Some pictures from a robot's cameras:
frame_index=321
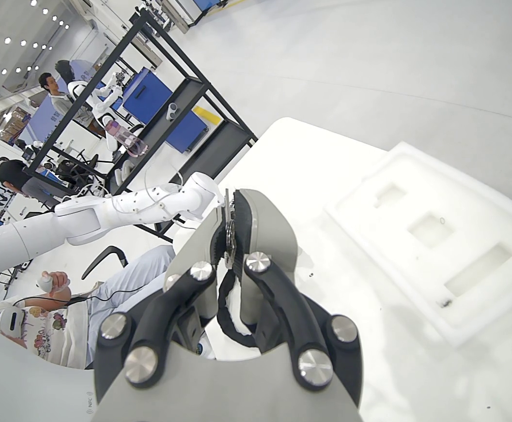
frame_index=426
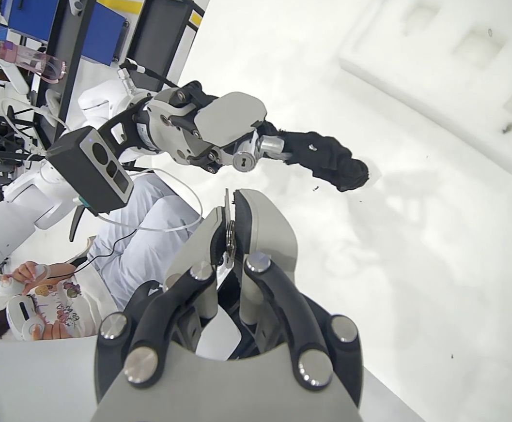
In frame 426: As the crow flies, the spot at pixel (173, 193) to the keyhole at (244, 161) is 78.8cm.
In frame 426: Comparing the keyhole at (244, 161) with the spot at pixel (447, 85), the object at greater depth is the spot at pixel (447, 85).
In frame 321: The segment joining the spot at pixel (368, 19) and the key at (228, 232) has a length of 253.8cm.
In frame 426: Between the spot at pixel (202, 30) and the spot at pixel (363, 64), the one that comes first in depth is the spot at pixel (363, 64).
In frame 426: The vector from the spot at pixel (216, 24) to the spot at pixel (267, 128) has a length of 54.3cm.
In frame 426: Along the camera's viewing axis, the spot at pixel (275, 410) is 5.2cm out.
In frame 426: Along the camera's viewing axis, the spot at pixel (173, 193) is 89.1cm out.
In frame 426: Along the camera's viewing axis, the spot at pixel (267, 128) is 18.2cm out.
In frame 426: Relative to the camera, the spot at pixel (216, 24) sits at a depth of 53.7cm.
